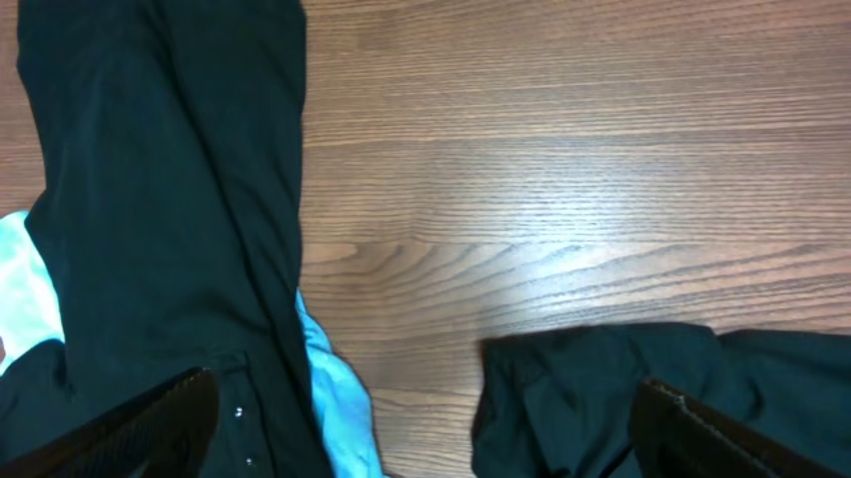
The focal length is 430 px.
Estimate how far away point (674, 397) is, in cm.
8.0
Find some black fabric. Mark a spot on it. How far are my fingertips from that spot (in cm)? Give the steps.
Where the fingertips would meet: at (423, 392), depth ≈ 9.5 cm
Black fabric: at (164, 79), depth ≈ 37.0 cm
Ahead = object depth − fingertip depth = 37.0 − 9.5 = 27.5 cm
Right of the fingertips ≈ -22.7 cm
Down from the fingertips ≈ -17.3 cm
Distance = √(ahead² + right² + down²) = √(27.5² + (-22.7)² + (-17.3)²) = 39.6 cm
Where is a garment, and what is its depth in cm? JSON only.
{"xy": [31, 325], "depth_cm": 36.9}
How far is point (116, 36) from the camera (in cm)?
38.1
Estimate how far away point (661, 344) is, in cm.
32.8
